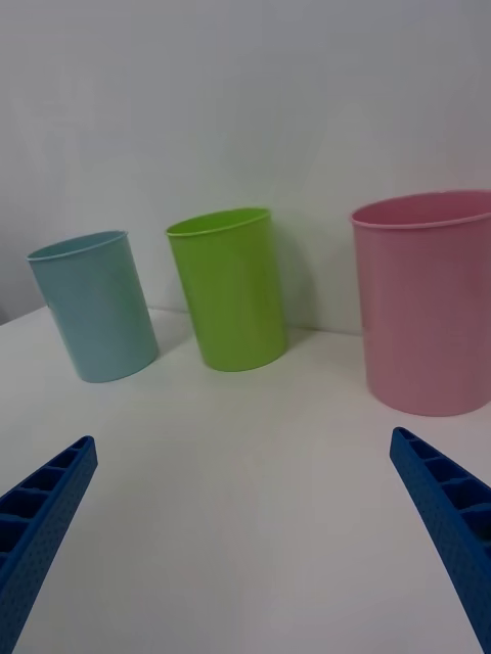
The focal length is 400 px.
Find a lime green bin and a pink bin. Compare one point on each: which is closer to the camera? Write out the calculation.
Lime green bin: pixel (230, 288), depth ≈ 54.6 cm
Pink bin: pixel (423, 301), depth ≈ 37.6 cm
Compare the depths: 37.6 < 54.6
Closer: pink bin
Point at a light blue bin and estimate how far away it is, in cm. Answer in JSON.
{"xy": [94, 304], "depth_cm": 60.3}
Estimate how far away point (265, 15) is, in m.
0.473
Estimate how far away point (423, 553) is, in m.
0.316
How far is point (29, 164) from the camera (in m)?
0.916
